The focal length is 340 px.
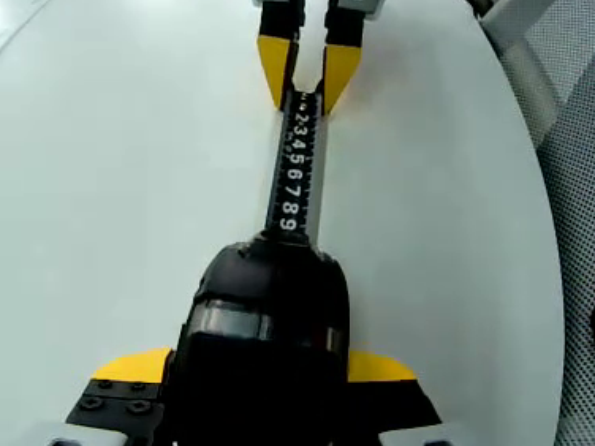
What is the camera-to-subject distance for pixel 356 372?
96 mm

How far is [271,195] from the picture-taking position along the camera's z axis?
183 mm

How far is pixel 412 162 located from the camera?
0.656 ft

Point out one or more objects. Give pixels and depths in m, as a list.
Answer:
- case (257,345): 0.074 m

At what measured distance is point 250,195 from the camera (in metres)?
0.188

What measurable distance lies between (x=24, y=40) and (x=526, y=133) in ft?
1.784

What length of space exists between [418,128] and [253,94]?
11.7 cm

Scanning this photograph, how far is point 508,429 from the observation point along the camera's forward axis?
0.143 meters

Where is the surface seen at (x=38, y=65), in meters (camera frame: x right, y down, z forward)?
(-0.263, -0.159, 0.238)

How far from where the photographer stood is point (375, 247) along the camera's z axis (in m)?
0.175

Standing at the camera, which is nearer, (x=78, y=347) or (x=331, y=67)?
(x=78, y=347)

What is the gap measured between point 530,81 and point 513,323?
0.758 ft

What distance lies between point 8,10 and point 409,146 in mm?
634

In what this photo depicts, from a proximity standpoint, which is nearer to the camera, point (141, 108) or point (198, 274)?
point (198, 274)

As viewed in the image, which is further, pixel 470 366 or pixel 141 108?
pixel 141 108

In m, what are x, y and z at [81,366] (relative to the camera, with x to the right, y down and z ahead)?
(-0.111, 0.079, 0.138)

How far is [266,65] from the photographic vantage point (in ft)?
0.641

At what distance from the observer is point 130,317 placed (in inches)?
6.01
